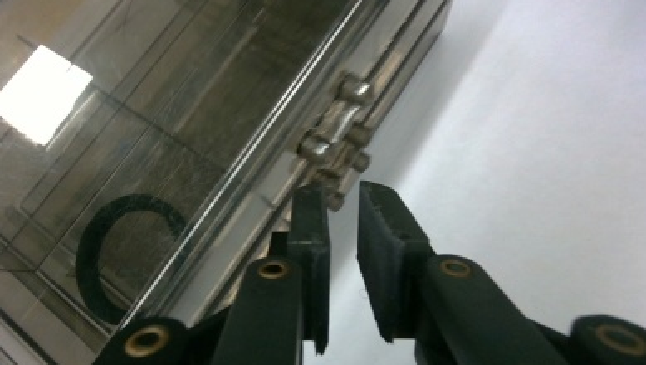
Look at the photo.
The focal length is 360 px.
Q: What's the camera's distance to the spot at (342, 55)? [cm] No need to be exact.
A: 12 cm.
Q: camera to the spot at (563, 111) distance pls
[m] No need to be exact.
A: 0.21 m.
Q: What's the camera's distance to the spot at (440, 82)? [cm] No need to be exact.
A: 22 cm.
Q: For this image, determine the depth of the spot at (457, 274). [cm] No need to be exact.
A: 7 cm.
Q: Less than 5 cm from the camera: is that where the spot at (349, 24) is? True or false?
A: False.
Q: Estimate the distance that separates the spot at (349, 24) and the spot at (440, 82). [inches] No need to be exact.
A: 5 in.
